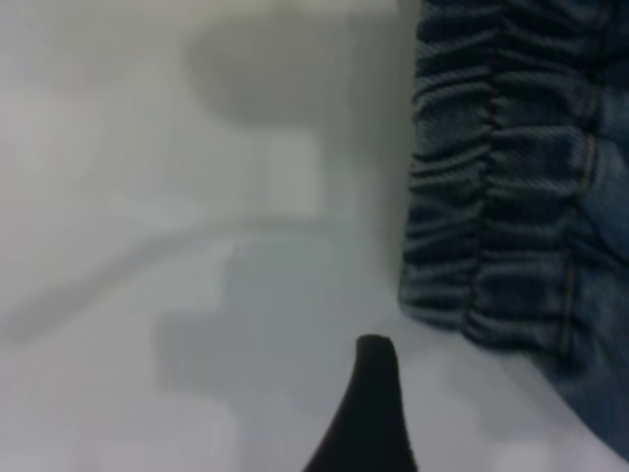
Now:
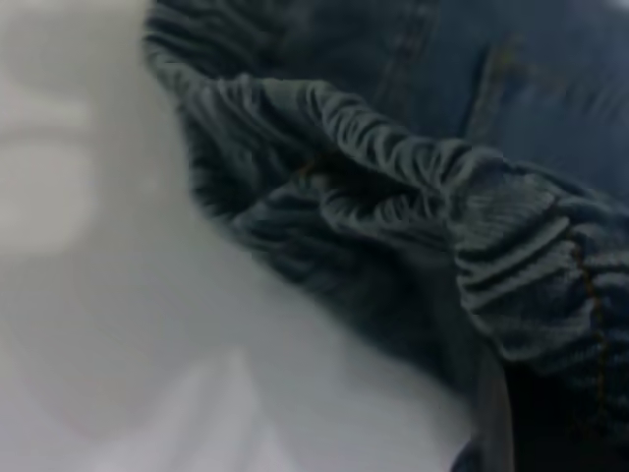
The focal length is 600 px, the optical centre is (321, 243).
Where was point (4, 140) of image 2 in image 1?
out of view
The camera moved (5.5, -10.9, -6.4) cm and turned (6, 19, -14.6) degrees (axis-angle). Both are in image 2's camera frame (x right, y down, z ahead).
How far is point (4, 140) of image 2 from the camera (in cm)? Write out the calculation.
In image 1: out of view, so can't triangulate
Depth by eye ≈ 28.5 cm
